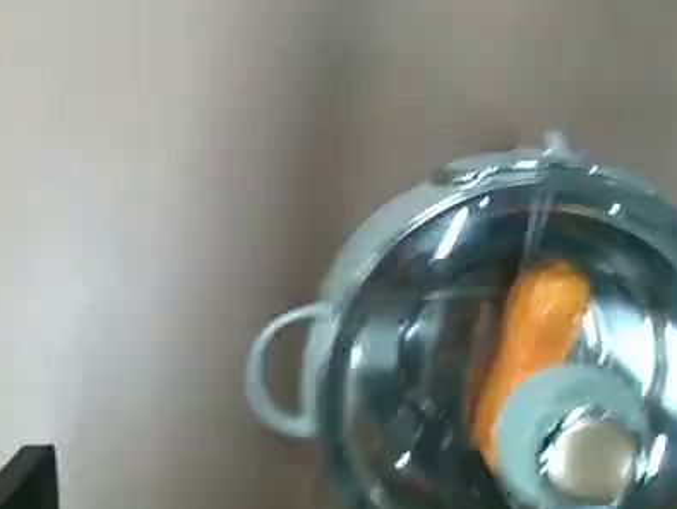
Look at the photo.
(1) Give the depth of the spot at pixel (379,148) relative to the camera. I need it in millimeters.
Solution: 470 millimeters
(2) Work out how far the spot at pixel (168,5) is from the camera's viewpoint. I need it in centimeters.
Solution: 45.7 centimeters
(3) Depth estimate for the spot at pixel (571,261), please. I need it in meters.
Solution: 0.409 meters
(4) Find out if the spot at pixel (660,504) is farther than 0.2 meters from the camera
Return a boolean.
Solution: true
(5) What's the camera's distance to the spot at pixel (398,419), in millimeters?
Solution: 423 millimeters
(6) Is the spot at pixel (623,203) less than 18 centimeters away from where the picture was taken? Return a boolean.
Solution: false
